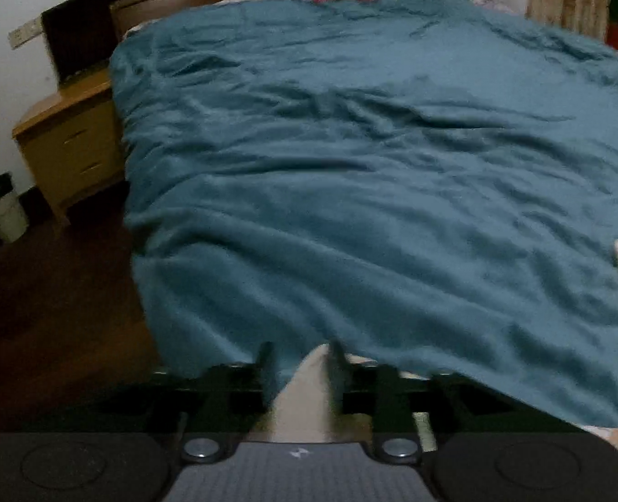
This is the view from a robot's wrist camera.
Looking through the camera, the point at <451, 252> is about twenty-three centimetres away.
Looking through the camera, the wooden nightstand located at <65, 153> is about ninety-nine centimetres away.
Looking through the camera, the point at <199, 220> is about twenty-seven centimetres away.
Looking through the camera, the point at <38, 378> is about sixty-nine centimetres away.
